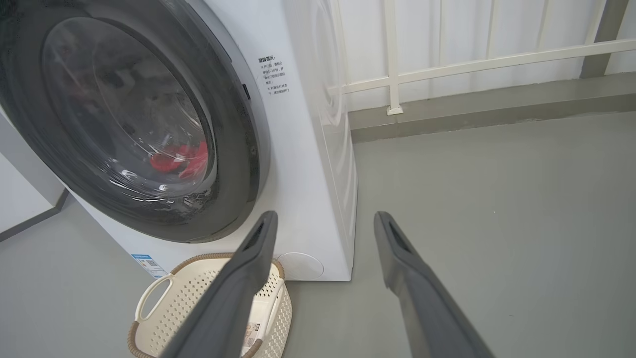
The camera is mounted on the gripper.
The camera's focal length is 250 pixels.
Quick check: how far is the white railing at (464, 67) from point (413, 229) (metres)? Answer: I'd say 0.899 m.
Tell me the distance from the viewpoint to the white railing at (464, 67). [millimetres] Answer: Close to 1096 mm.
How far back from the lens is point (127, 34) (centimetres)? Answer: Approximately 30.6 cm.
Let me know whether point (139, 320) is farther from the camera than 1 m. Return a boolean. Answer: False
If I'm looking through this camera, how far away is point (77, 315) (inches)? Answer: Estimated at 28.7 in.
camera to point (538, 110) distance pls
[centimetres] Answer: Maybe 97.1 cm.
